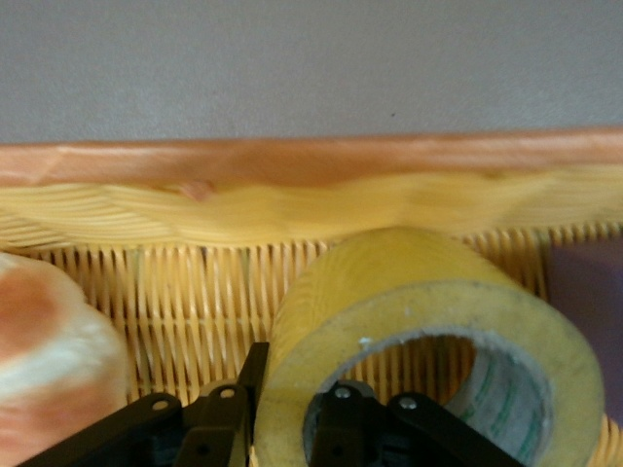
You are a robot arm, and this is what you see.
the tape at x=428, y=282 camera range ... 10.5 cm.
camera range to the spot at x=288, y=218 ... 15.2 cm.
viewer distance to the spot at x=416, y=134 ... 16.5 cm.
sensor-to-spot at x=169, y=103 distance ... 15.8 cm.
